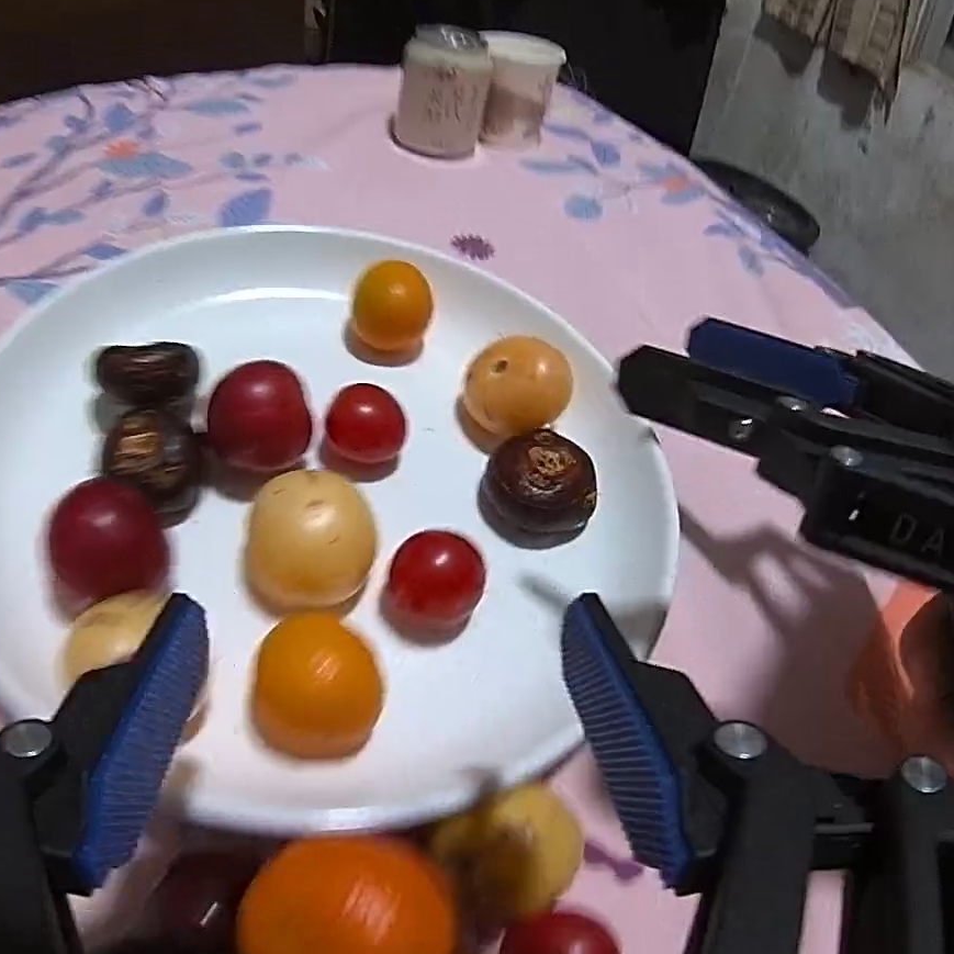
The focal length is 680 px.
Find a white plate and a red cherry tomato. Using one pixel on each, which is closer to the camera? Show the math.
White plate: pixel (480, 709), depth: about 18.9 cm
Red cherry tomato: pixel (365, 422), depth: about 23.6 cm
Compare the depths: 18.9 < 23.6
Closer to the camera: white plate
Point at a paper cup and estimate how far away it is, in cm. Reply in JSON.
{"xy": [529, 65], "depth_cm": 44.2}
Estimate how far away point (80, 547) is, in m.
0.173
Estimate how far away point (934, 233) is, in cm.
104.6
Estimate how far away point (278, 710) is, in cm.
15.8
